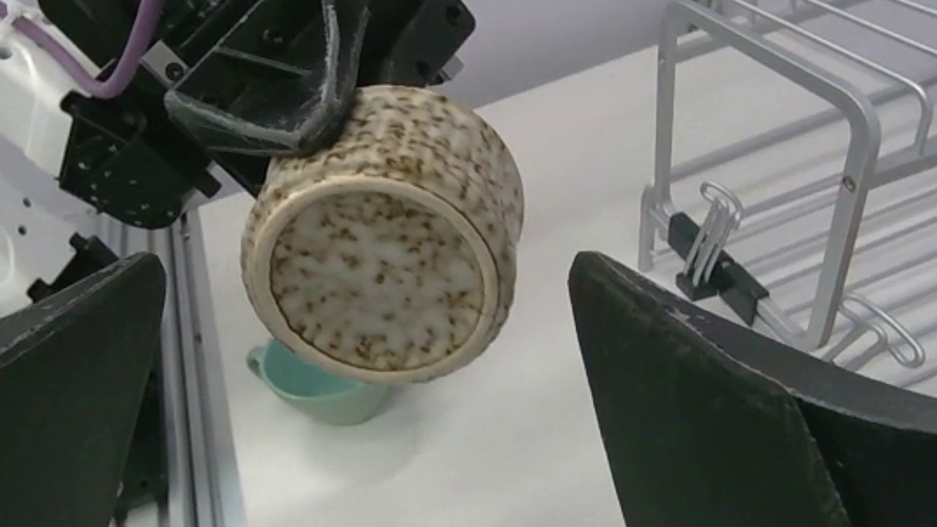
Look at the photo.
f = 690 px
In camera coordinates, the dish rack near (796, 219) has a depth of 56 centimetres.
Edge to edge, the beige speckled cup near (377, 248) spans 6 centimetres.
The distance from the dish rack near (796, 219) to the beige speckled cup near (377, 248) is 53 centimetres.
